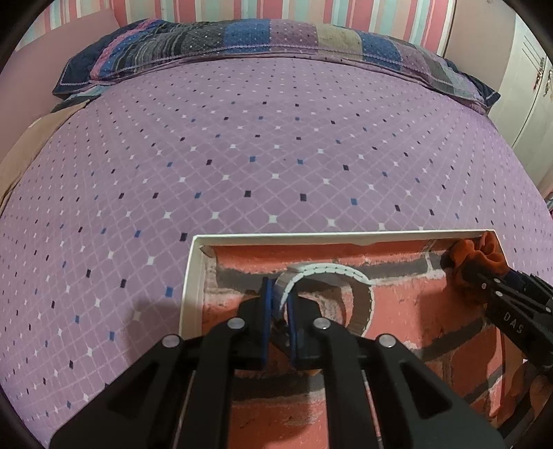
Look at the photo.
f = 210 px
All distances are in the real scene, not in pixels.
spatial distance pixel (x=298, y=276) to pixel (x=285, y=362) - 7 centimeters
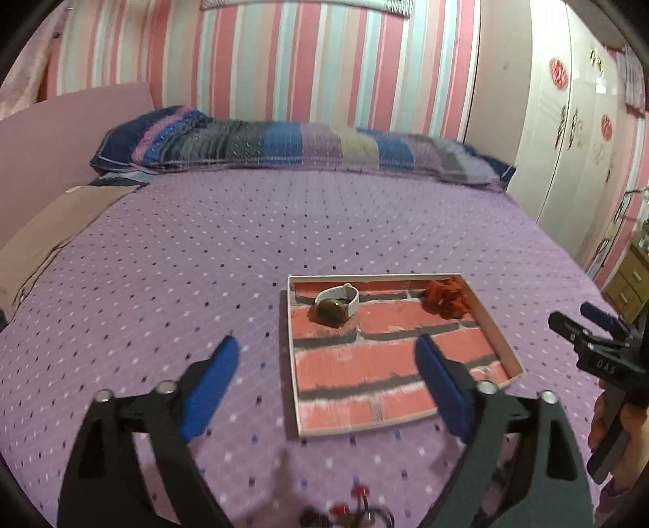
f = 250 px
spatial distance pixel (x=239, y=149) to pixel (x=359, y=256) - 76 centimeters
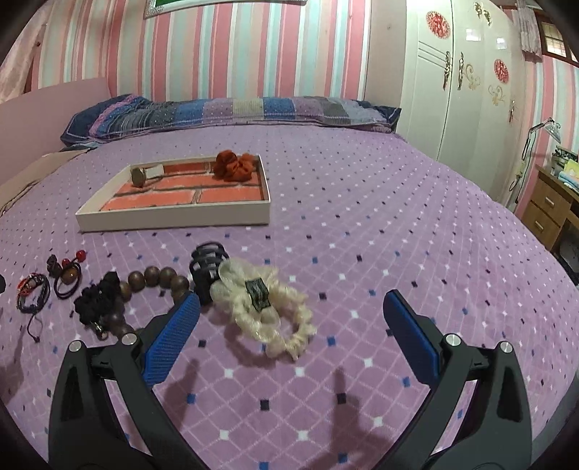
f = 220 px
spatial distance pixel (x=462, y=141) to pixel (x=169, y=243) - 187 centimeters
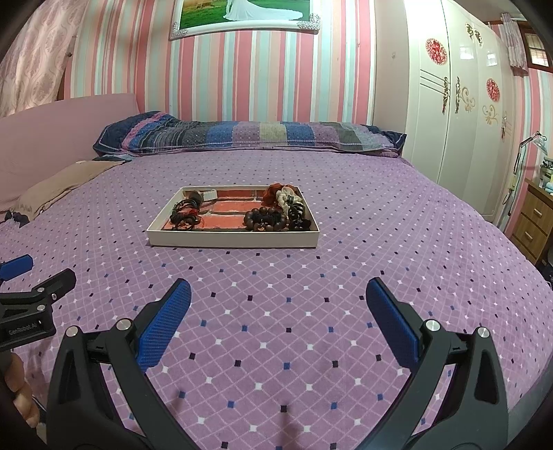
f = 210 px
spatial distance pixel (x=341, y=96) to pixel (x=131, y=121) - 181 centimeters
